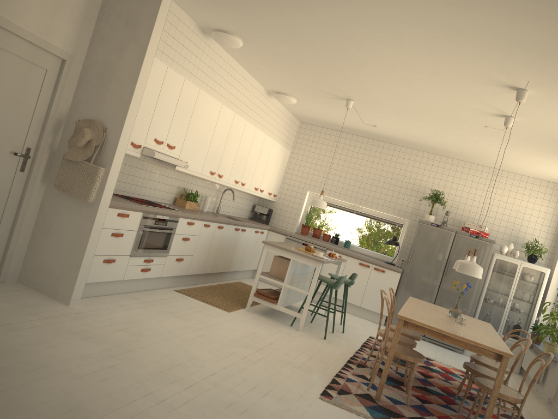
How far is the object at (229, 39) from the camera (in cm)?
519.2
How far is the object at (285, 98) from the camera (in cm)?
715.2
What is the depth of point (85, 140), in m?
4.03
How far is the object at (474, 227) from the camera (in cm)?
748.3
